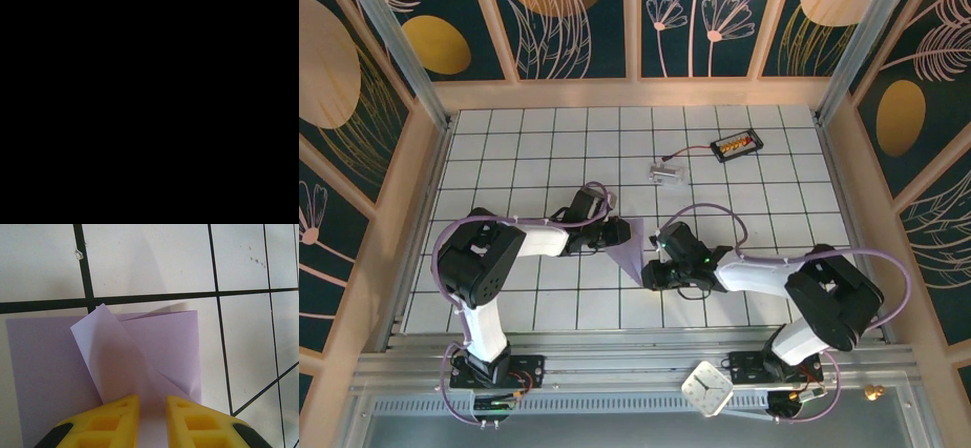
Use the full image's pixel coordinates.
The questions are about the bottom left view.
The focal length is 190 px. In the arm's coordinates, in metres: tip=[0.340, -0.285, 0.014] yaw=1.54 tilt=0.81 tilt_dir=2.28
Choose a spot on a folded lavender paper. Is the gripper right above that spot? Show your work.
Folded lavender paper: at (154, 345)
Going straight down, the gripper lands at: (151, 404)
Offset right in the image ≈ 0.003 m
Offset up in the image ≈ 0.030 m
Image right, in the arm's axes = (cos(yaw), sin(yaw)) = (cos(1.54), sin(1.54)) = (0.031, 1.000)
Image up, in the arm's axes = (-sin(yaw), cos(yaw)) = (-1.000, 0.031)
Move = offset right * image right + offset up * image up = 0.003 * (0.031, 1.000) + 0.030 * (-1.000, 0.031) = (-0.030, 0.004) m
New position = tip + move = (0.340, -0.285) + (-0.030, 0.004) = (0.310, -0.281) m
Length of the move = sqrt((-0.030)^2 + 0.004^2) = 0.030 m
Lined up (within 0.02 m)? 0.030 >= 0.02, so no
